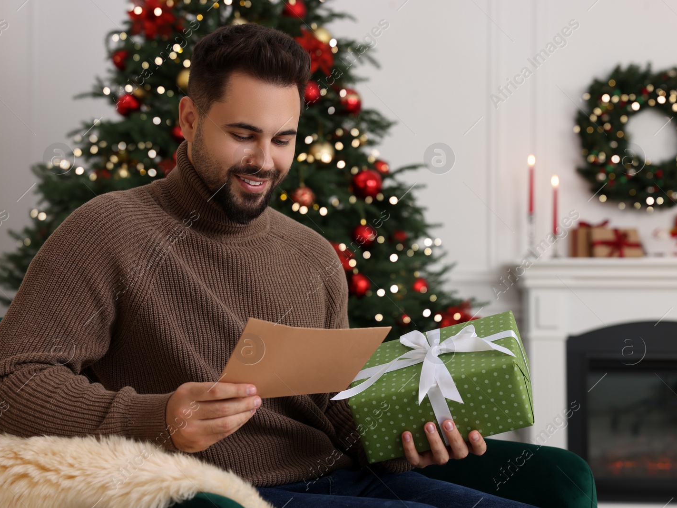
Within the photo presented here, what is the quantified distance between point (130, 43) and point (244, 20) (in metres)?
0.44

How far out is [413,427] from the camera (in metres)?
1.08

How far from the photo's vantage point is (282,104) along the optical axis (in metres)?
1.12

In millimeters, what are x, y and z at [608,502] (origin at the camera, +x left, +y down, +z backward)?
(-1293, 1188, -2870)

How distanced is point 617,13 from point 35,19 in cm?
296

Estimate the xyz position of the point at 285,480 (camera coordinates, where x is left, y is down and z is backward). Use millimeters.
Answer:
(96, 409, -1090)

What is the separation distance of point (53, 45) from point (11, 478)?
111 inches

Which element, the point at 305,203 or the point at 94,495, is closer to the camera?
the point at 94,495

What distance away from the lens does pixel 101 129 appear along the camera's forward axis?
217 cm

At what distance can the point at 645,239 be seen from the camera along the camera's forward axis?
119 inches

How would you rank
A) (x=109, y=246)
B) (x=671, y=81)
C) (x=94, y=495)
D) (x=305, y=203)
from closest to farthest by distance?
1. (x=94, y=495)
2. (x=109, y=246)
3. (x=305, y=203)
4. (x=671, y=81)

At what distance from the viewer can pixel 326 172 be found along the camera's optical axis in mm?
2137

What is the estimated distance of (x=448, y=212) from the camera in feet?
10.3

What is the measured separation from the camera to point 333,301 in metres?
1.33

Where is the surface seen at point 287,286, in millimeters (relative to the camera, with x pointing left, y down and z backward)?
(106, 68, -1242)

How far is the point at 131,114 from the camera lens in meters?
2.23

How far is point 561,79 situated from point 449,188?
31.3 inches

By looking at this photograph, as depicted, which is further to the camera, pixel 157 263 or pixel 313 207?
pixel 313 207

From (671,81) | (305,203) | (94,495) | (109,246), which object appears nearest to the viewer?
(94,495)

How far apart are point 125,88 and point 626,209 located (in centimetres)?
241

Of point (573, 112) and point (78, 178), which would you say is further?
point (573, 112)

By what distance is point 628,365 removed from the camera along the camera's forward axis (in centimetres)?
291

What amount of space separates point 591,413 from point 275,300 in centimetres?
235
